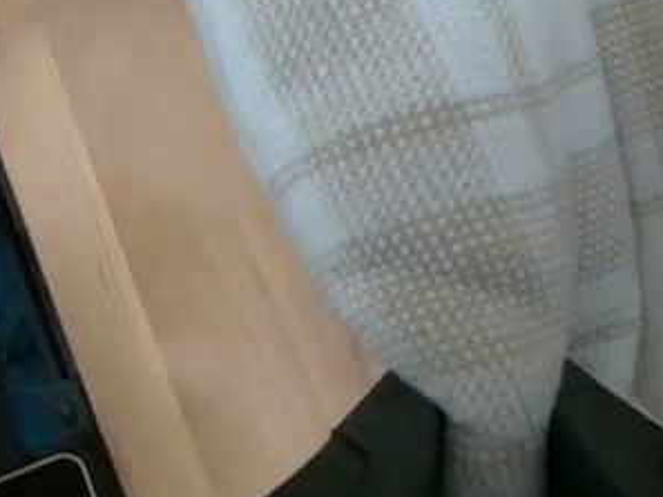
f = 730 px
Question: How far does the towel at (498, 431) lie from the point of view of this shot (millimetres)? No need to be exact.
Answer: about 80 millimetres

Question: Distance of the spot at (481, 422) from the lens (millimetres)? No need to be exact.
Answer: about 81 millimetres

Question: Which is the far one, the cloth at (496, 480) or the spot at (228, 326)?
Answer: the spot at (228, 326)

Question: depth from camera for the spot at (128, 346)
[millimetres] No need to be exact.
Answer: about 217 millimetres

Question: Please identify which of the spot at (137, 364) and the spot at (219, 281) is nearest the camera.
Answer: the spot at (219, 281)

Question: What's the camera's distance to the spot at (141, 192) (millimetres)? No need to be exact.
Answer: about 198 millimetres

